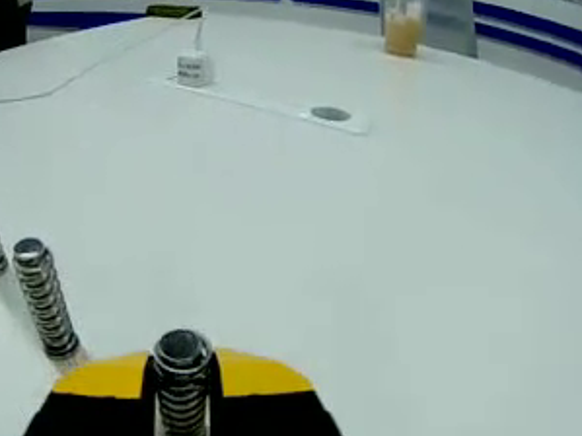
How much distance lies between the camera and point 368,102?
1.531ft

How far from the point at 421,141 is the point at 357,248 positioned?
0.19 m

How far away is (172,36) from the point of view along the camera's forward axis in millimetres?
738

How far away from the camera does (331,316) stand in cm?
19.3

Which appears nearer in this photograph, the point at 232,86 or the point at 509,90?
the point at 232,86

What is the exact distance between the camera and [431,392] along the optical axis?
161mm

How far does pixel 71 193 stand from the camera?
0.822 feet

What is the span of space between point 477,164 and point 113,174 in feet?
1.03

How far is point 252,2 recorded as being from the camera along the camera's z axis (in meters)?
2.19

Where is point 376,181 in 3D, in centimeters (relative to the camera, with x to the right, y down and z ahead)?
(6.6, -2.6, 30.7)

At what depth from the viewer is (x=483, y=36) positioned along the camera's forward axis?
1.73m

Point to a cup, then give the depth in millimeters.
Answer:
(401,10), 667 millimeters

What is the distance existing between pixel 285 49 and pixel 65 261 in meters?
0.58

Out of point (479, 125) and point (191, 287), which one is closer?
point (191, 287)

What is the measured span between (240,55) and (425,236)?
47.2cm

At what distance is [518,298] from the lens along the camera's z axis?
21.1cm

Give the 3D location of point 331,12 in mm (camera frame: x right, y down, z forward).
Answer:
(270, -1086, 2022)

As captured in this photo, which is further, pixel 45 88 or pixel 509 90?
pixel 509 90
